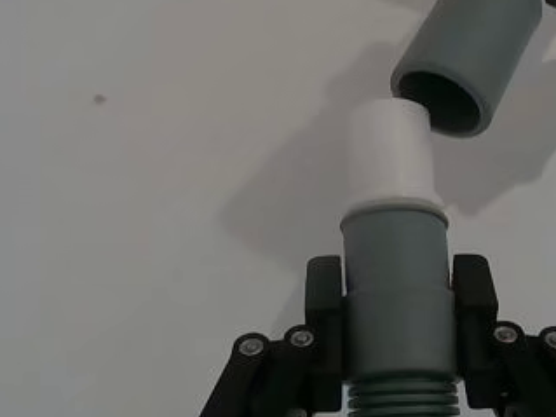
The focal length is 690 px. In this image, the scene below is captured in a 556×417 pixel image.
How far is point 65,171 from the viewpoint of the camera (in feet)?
0.912

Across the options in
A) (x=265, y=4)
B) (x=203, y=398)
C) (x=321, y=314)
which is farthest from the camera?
(x=265, y=4)

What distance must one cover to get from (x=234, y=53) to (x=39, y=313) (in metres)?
0.134

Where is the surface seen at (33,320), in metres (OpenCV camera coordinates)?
(-0.082, 0.038, 0.246)

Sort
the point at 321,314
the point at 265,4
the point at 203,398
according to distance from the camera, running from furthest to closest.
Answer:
the point at 265,4 > the point at 203,398 > the point at 321,314

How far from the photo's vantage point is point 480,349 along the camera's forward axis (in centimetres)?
14.0

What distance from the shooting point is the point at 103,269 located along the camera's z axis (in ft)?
0.833

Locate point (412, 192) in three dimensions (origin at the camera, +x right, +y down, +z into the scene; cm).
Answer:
(3.0, -0.4, 15.2)

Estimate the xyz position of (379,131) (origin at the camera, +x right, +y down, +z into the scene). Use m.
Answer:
(0.024, -0.018, 0.160)

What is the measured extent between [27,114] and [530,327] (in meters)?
0.215

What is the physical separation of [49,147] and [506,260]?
182mm

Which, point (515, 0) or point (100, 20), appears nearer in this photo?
point (515, 0)

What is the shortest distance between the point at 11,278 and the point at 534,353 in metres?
0.188

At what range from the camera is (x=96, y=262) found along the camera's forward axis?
0.838ft

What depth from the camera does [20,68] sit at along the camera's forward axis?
0.310 metres

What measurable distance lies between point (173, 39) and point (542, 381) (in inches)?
9.22

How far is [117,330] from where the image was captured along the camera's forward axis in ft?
0.791

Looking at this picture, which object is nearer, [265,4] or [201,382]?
[201,382]

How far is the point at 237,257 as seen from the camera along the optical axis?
0.252 m

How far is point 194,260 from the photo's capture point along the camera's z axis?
252 mm

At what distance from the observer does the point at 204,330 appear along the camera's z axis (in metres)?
0.238

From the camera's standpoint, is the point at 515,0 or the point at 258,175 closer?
the point at 515,0

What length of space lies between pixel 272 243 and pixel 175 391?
61 millimetres
